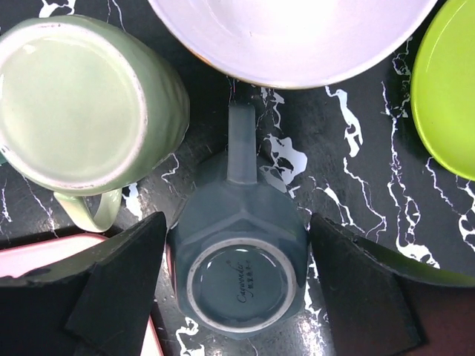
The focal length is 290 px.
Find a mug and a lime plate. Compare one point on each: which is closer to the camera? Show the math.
Mug: at (94, 107), depth ≈ 12.4 cm
Lime plate: at (442, 85), depth ≈ 20.6 cm
Depths: 12.4 < 20.6
Answer: mug
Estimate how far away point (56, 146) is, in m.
0.127
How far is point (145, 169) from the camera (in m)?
0.145
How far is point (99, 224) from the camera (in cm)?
19.5
